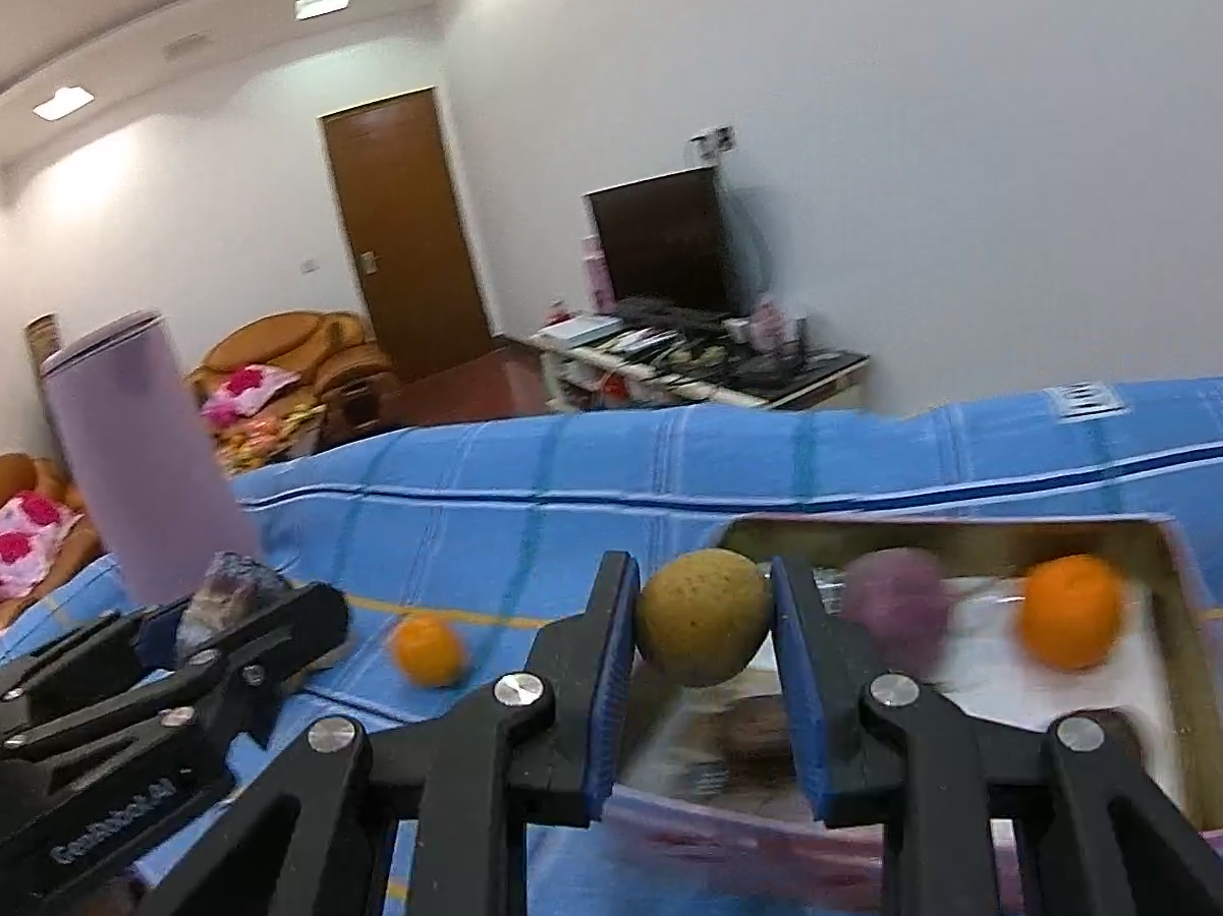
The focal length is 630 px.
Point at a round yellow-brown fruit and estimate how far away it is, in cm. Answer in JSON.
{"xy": [705, 605], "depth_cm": 10.8}
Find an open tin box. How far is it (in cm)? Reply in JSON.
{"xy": [1194, 628], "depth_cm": 16.0}
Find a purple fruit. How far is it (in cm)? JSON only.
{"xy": [896, 605], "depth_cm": 20.8}
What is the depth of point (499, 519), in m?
0.363
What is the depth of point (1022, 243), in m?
1.123
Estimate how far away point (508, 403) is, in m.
3.382
